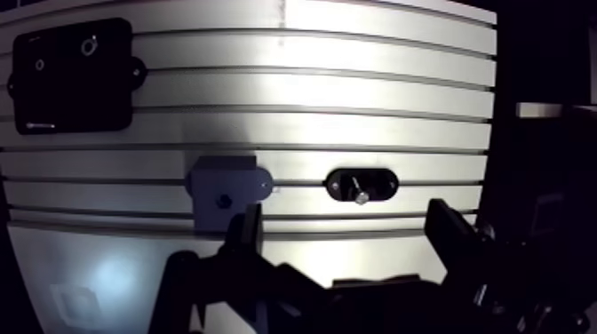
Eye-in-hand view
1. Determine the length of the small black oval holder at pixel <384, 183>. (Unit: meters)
0.103 meters
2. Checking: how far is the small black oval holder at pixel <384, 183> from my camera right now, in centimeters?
44.2 centimeters
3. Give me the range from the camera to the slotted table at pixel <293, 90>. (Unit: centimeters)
42.9 centimeters
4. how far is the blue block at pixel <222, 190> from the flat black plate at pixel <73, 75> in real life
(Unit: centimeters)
26.9 centimeters
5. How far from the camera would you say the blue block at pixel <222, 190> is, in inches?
15.2 inches
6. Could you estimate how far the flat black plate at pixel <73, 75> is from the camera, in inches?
15.4 inches
